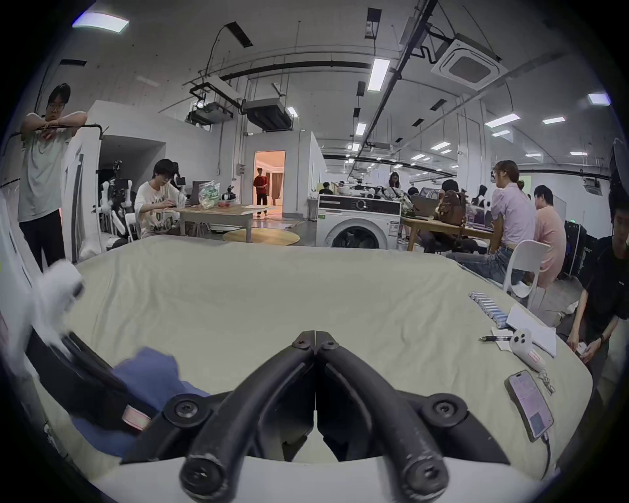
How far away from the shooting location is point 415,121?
569.6 cm

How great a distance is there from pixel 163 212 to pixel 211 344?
177.8 centimetres

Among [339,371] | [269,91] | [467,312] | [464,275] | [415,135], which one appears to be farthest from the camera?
[415,135]

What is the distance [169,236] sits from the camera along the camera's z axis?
1031 millimetres

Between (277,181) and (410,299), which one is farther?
(277,181)

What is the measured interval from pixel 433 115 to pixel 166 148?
30.408 ft

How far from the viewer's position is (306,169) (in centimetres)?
585.3

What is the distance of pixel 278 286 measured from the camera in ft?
1.752

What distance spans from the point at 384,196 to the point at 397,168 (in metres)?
6.518

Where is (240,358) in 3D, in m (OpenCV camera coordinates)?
(-0.125, 0.181, 0.267)

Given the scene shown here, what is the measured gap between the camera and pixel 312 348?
90mm

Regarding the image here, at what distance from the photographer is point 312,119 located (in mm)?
6067

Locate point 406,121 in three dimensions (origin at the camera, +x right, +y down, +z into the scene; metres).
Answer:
(3.801, -5.378, 5.842)

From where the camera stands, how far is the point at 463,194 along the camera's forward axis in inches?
42.47

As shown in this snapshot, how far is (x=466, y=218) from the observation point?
43.23 inches

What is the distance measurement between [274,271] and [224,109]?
6.196 m

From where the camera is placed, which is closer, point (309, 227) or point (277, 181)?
point (309, 227)

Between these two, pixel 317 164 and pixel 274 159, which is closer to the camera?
pixel 274 159

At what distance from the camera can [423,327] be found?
1.169ft

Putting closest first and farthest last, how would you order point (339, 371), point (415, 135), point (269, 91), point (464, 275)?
point (339, 371) → point (464, 275) → point (269, 91) → point (415, 135)

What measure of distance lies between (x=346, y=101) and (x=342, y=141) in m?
1.741

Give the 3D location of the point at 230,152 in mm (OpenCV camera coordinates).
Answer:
(-2766, -3250, 5168)

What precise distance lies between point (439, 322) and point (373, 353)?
211 mm
